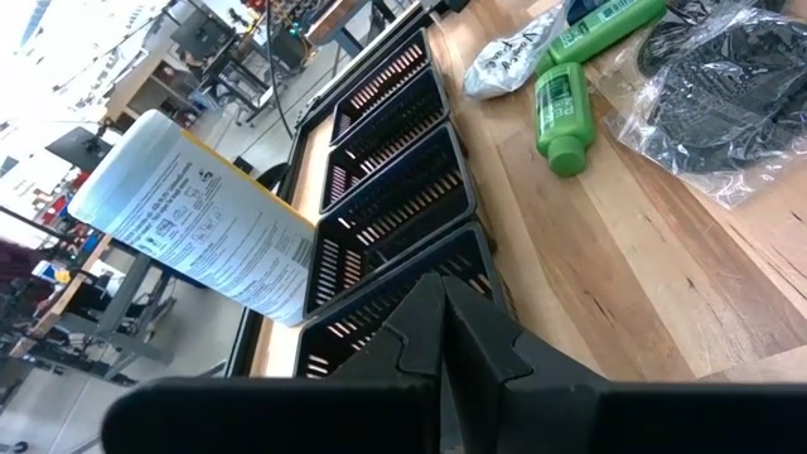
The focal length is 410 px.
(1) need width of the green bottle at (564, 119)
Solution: 3.6 cm
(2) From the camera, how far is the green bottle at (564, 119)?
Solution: 27.6 cm
